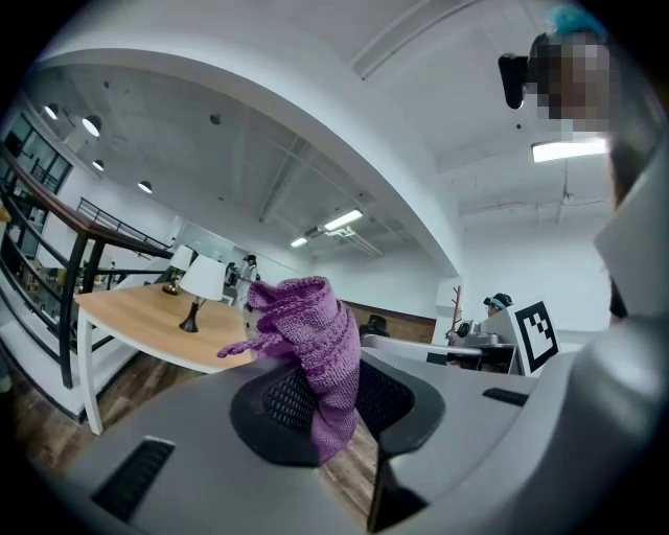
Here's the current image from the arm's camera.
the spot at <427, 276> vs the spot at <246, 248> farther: the spot at <246, 248>
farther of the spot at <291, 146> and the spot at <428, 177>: the spot at <291, 146>
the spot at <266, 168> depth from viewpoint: 3.35 metres
